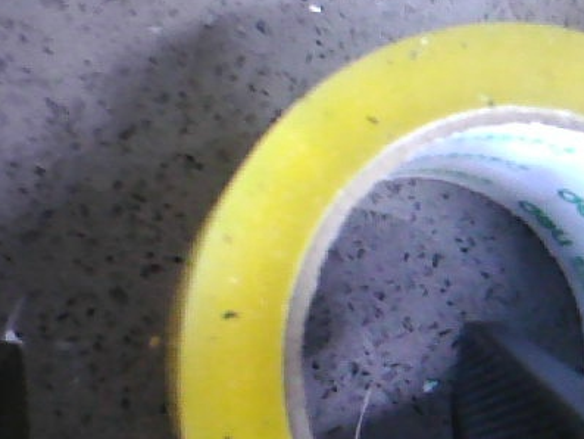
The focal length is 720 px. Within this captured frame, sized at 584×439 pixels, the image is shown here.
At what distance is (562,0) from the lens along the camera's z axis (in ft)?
0.585

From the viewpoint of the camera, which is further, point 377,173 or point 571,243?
point 571,243

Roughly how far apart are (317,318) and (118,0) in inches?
3.12

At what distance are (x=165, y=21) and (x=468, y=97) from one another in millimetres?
74

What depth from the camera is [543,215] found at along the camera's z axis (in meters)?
0.152

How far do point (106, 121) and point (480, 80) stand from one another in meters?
0.076

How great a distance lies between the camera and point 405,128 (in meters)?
0.105

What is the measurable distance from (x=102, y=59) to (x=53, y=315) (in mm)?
53

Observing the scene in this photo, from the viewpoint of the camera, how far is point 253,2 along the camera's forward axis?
0.522 ft

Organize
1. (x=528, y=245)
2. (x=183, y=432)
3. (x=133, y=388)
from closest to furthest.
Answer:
(x=183, y=432)
(x=133, y=388)
(x=528, y=245)

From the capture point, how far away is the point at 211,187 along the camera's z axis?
0.149 m

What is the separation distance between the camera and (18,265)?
0.137m

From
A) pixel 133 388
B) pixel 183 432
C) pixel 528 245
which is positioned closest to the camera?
pixel 183 432

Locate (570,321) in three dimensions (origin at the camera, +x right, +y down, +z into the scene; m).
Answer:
(0.060, 0.022, 0.162)

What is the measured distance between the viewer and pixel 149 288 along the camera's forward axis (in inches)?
5.62

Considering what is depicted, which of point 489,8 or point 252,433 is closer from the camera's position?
point 252,433

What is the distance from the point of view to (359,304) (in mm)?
154

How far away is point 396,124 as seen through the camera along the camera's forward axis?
0.343ft

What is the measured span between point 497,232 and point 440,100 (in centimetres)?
6.3

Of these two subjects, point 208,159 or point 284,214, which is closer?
point 284,214

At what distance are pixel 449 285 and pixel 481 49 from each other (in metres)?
0.064

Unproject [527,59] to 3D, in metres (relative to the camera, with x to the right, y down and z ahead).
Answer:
(0.035, -0.024, 0.110)

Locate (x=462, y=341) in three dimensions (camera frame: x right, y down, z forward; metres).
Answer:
(0.025, 0.017, 0.106)
